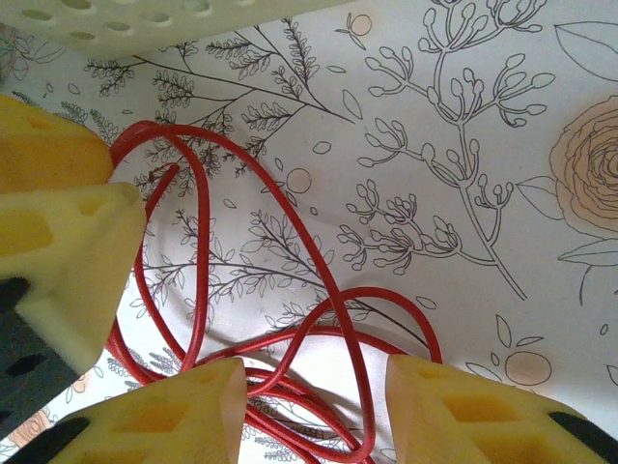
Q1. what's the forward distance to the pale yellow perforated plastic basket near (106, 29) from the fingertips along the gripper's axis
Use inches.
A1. 3

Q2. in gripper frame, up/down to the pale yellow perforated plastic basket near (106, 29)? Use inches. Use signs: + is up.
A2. +3

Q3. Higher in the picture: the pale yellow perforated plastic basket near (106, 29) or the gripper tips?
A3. the pale yellow perforated plastic basket near (106, 29)

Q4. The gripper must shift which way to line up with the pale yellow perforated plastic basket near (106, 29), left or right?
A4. left

